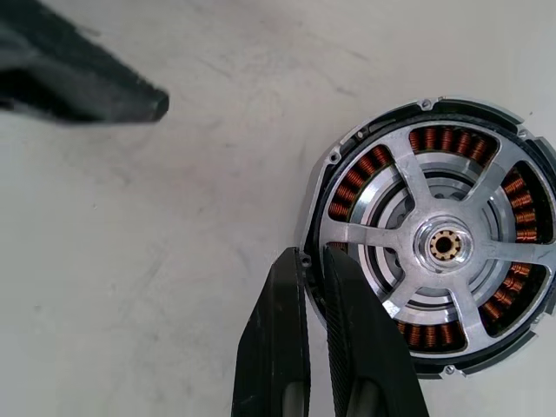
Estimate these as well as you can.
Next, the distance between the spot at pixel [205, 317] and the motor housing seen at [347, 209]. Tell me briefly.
Best guess: 6.4 cm.

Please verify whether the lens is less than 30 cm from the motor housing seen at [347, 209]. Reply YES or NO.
YES

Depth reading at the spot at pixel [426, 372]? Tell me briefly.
The depth is 10.4 cm.

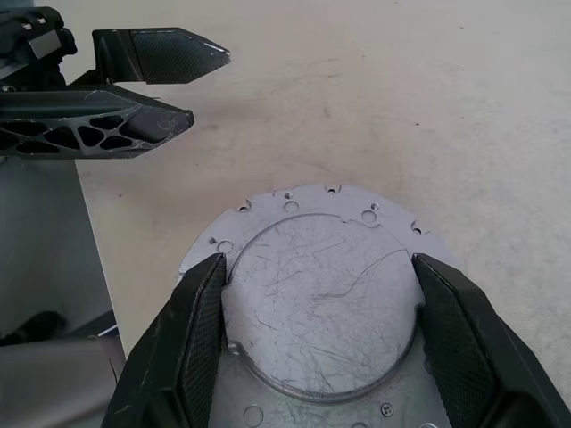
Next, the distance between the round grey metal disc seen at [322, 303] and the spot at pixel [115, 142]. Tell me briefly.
Best guess: 9.6 cm.

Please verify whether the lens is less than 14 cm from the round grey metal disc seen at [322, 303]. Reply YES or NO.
YES

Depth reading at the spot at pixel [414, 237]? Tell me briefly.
The depth is 10.6 cm.

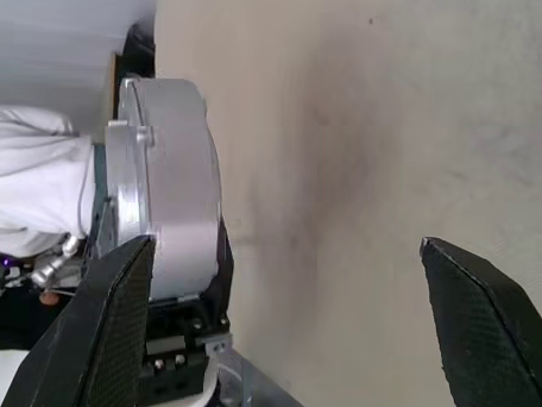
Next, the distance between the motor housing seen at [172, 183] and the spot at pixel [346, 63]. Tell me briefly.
Best guess: 12.0 cm.

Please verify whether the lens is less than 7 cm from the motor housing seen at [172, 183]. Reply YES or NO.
NO

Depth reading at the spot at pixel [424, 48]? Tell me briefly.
The depth is 17.8 cm.

